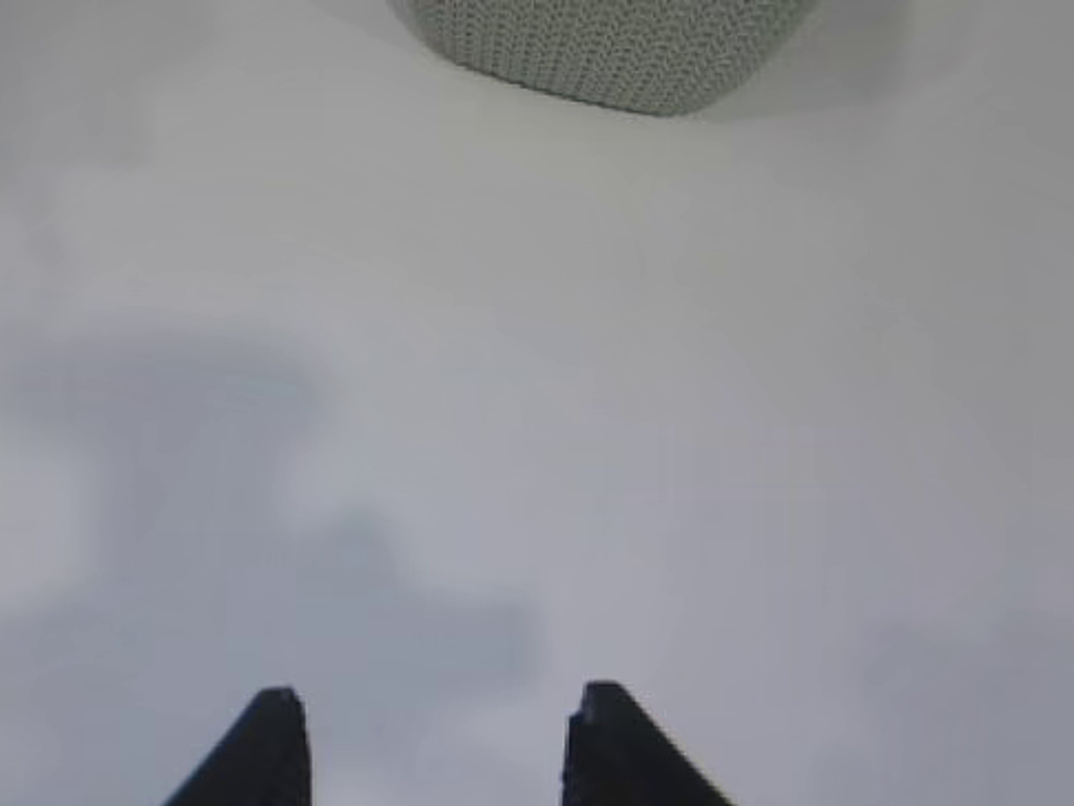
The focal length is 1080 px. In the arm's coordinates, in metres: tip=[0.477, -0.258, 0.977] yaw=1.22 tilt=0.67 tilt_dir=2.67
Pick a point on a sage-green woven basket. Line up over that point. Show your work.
Sage-green woven basket: at (652, 56)
Where the gripper would land: (357, 738)
Error right in the image ~ 0.093 m
Error up in the image ~ 0.213 m
Image right, in the arm's axes = (cos(yaw), sin(yaw)) = (cos(1.22), sin(1.22)) = (0.344, 0.939)
Image up, in the arm's axes = (-sin(yaw), cos(yaw)) = (-0.939, 0.344)
Move = error right * image right + error up * image up = 0.093 * (0.344, 0.939) + 0.213 * (-0.939, 0.344) = (-0.168, 0.161) m
New position = tip + move = (0.477, -0.258) + (-0.168, 0.161) = (0.309, -0.097) m
Distance to move = sqrt((-0.168)**2 + 0.161**2) = 0.233 m
Lined up to begin with (within 0.02 m)? 0.233 >= 0.02, so no
